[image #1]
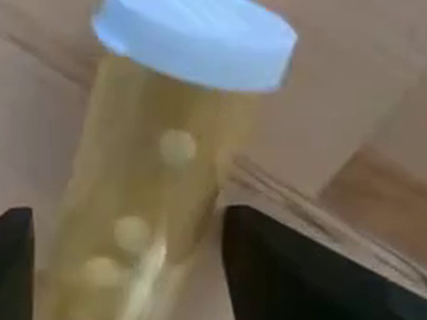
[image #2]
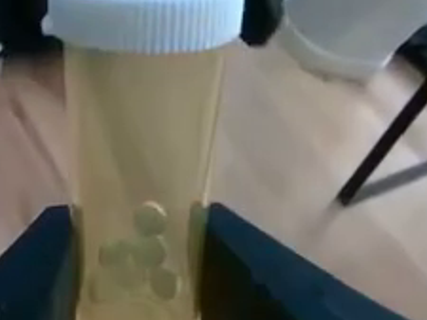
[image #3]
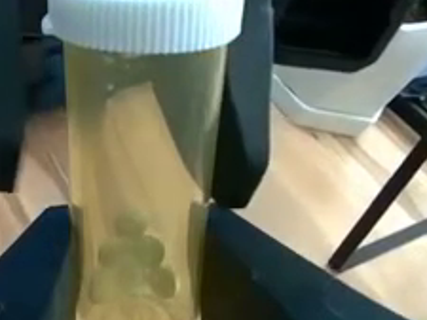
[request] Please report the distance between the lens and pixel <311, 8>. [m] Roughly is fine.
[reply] 0.17 m
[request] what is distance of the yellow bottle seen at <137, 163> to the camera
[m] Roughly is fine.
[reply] 0.09 m
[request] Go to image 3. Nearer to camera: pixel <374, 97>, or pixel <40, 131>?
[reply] pixel <40, 131>
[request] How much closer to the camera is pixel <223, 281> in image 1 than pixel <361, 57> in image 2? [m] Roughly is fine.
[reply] 0.50 m
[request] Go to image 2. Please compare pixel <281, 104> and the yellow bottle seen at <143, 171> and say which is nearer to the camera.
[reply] the yellow bottle seen at <143, 171>
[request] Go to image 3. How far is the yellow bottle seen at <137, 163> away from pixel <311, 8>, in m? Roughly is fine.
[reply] 0.10 m
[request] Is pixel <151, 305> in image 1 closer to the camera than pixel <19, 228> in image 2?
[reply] yes
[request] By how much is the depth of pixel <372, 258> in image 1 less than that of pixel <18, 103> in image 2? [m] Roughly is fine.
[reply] 0.37 m
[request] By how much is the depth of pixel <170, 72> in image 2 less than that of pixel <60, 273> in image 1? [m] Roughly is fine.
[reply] 0.02 m
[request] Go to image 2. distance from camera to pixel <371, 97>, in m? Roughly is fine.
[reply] 0.63 m
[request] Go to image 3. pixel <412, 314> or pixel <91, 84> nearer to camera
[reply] pixel <91, 84>
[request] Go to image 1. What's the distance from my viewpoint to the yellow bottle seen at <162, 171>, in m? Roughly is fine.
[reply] 0.09 m
